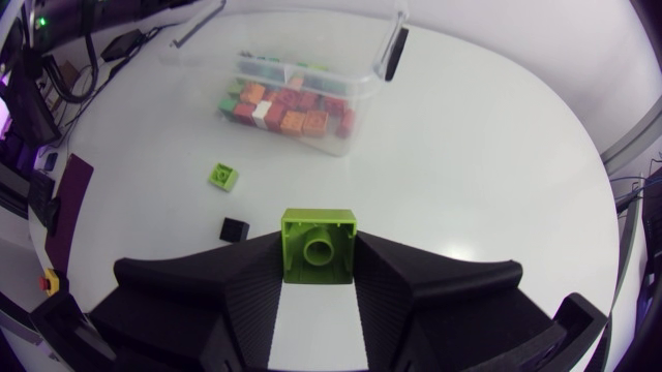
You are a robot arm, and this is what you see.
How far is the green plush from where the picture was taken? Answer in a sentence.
I can't see the green plush here.
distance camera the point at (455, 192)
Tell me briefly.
Maybe 299 millimetres.
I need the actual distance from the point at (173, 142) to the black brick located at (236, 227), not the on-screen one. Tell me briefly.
Just about 231 millimetres.
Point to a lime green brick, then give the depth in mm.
(319, 246), 100 millimetres
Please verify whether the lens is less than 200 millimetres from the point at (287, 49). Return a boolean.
false
